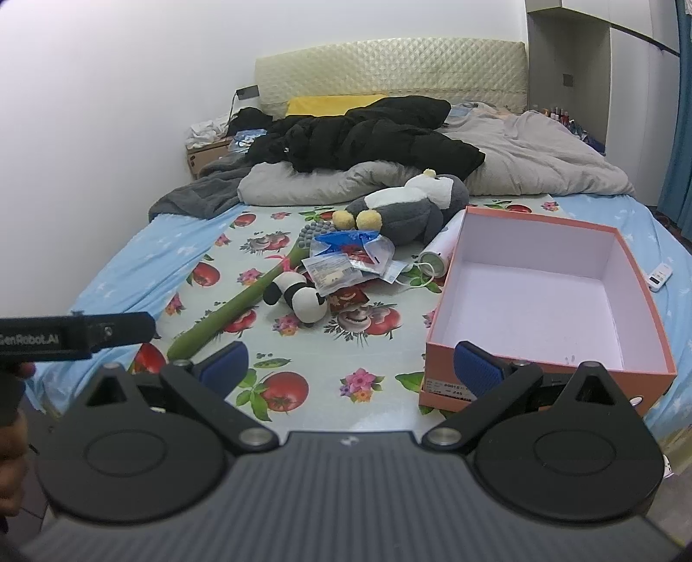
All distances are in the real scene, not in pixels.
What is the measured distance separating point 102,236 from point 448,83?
2.172 m

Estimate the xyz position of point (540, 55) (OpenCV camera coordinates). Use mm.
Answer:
(1273, -1431, 1511)

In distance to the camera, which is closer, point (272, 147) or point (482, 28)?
point (272, 147)

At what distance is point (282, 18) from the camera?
1658 mm

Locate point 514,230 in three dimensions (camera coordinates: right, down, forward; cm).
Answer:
(29.7, -7.1, 53.0)

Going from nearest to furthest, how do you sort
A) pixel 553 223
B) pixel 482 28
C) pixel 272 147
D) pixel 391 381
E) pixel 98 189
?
pixel 391 381
pixel 553 223
pixel 272 147
pixel 98 189
pixel 482 28

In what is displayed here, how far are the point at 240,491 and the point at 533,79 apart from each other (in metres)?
2.397

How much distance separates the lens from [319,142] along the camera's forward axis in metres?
0.909

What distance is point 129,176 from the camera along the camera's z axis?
1378 millimetres

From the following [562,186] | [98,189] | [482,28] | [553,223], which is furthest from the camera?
[482,28]

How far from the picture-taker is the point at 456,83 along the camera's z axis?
1727 mm

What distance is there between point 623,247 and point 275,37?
2287 mm

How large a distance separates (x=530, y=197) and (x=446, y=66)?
1402 millimetres

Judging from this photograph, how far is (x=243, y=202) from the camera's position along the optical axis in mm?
973

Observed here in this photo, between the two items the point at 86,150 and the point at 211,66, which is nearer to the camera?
the point at 86,150

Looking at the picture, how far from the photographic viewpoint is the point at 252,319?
551mm

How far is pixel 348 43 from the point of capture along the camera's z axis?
170.1cm

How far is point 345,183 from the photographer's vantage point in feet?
2.864

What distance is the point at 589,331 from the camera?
407mm

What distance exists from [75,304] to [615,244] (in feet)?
4.170

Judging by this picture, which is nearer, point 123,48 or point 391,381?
point 391,381

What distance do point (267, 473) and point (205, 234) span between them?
35.16 inches

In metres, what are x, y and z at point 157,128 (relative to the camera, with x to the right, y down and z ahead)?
(-1.150, -0.835, 1.525)
